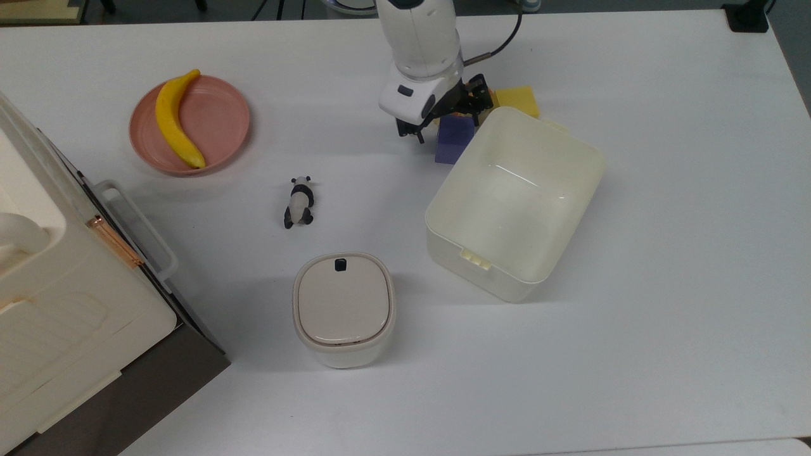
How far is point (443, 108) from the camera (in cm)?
79.9
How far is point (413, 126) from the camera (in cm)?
88.3
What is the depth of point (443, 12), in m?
0.63
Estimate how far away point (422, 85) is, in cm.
72.0
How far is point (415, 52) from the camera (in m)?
0.67
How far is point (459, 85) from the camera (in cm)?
78.2
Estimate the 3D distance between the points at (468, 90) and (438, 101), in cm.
7.2
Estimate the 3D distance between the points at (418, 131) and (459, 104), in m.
0.08
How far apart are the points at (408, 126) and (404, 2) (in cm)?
28.7
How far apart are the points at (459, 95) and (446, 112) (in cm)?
6.1
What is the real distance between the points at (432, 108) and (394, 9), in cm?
20.2
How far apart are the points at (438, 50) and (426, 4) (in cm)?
7.8
